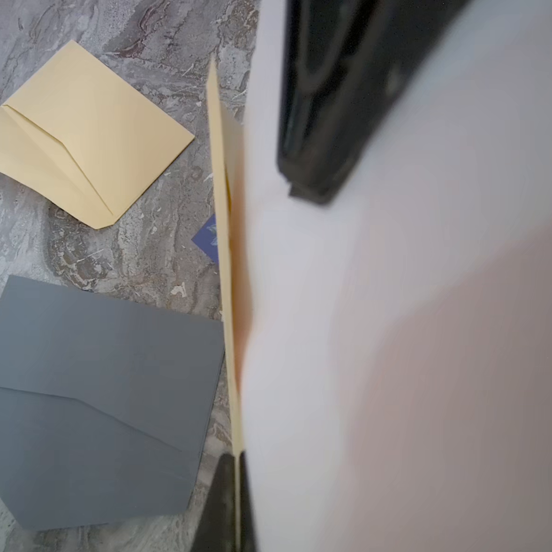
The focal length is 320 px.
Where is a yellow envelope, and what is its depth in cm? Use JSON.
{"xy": [82, 139], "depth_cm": 32.1}
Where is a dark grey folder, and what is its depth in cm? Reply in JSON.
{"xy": [79, 423], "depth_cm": 24.7}
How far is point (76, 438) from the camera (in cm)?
24.5
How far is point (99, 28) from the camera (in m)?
0.363
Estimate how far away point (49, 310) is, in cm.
27.7
